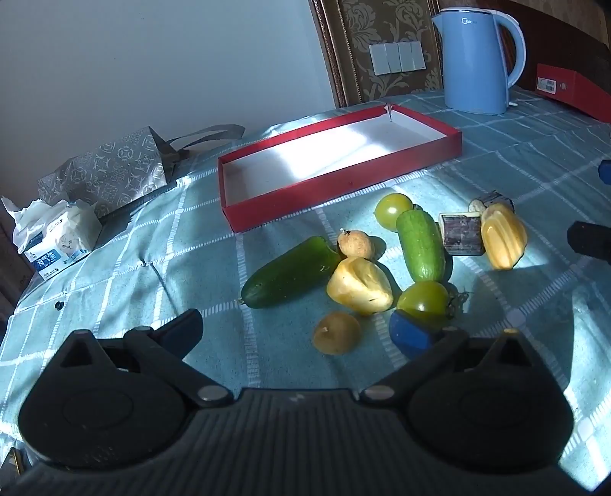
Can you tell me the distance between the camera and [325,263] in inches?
8.18

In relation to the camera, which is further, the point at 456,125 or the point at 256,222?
the point at 456,125

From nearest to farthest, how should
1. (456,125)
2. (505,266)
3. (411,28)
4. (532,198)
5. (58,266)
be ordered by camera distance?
1. (505,266)
2. (532,198)
3. (58,266)
4. (456,125)
5. (411,28)

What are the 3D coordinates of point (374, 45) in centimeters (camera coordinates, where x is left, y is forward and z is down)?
(-20.6, 60.1, -51.9)

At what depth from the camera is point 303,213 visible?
303mm

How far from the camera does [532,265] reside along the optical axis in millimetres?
171

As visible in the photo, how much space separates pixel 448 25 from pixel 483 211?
1.550 feet

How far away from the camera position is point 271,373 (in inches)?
6.65

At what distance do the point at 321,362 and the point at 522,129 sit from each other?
1.705 feet

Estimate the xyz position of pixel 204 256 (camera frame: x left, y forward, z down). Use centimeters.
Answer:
(9.7, 28.8, 1.5)

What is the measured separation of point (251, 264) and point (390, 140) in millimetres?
288

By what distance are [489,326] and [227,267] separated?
0.226 metres

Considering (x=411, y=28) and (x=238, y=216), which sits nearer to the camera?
(x=238, y=216)

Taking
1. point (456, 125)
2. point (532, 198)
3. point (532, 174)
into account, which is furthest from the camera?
point (456, 125)

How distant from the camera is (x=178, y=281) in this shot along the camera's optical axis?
26.6 cm

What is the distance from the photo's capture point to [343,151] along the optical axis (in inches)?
15.70

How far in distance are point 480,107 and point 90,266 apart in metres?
0.749

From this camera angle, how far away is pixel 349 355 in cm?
16.8

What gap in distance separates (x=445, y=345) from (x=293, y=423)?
5.5 cm

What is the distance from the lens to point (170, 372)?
0.224 ft

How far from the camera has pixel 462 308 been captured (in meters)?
0.169

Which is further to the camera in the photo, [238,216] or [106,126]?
[106,126]

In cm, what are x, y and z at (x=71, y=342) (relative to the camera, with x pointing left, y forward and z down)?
(7.6, 7.0, 3.4)
